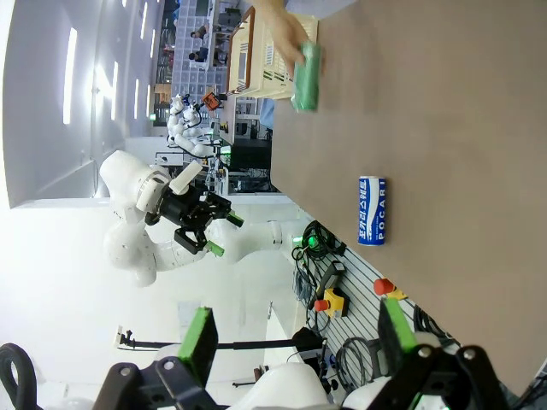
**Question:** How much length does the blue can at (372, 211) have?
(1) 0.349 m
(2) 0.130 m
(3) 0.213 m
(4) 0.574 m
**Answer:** (2)

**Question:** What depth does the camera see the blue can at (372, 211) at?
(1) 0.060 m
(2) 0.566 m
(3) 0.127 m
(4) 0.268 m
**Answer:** (2)

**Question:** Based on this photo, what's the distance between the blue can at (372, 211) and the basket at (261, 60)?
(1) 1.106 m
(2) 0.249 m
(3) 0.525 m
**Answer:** (3)

